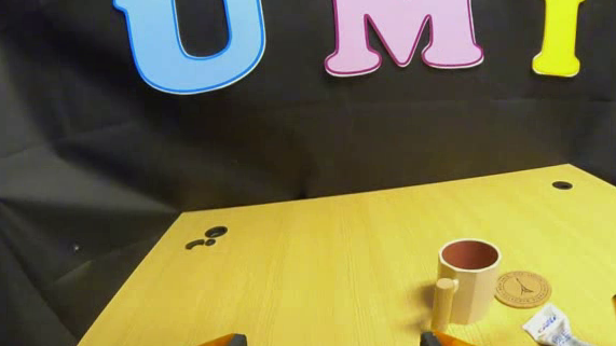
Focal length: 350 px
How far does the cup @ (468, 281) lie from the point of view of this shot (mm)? 342 mm
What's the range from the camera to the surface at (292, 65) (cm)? 67.4 cm
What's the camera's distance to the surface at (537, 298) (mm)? 369 mm
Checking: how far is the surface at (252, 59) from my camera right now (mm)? 660 mm
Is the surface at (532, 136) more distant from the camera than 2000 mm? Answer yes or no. no
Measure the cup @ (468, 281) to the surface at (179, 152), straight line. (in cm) 65.2 cm
